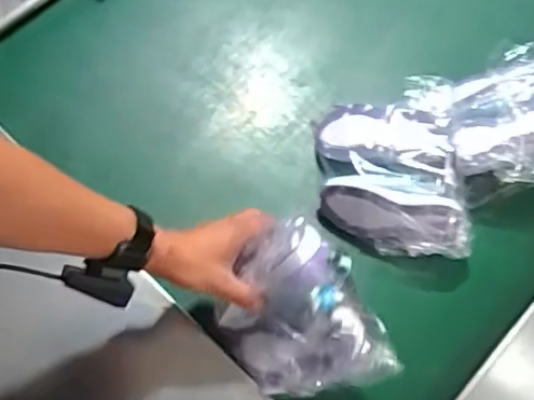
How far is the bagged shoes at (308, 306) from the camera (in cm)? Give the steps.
Edges: (277, 220), (361, 386)
True size: about 20.5 cm
Apparent size = sqrt((361 - 277)^2 + (386 - 220)^2) = 186 px
Focal length: about 600 px
Distance from the camera = focal length * true size / apparent size = 600 * 20.5 / 186 = 66.1 cm
